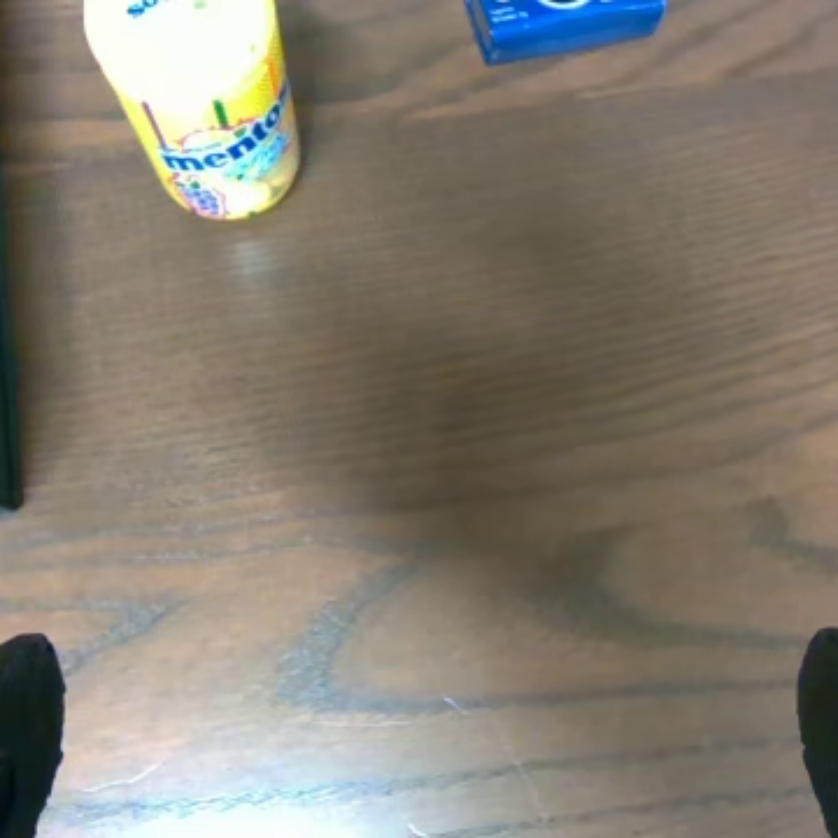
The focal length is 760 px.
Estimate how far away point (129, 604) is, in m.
0.26
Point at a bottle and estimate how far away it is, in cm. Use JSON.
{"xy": [189, 59], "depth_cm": 21.8}
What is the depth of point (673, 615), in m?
0.26
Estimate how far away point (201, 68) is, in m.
0.22
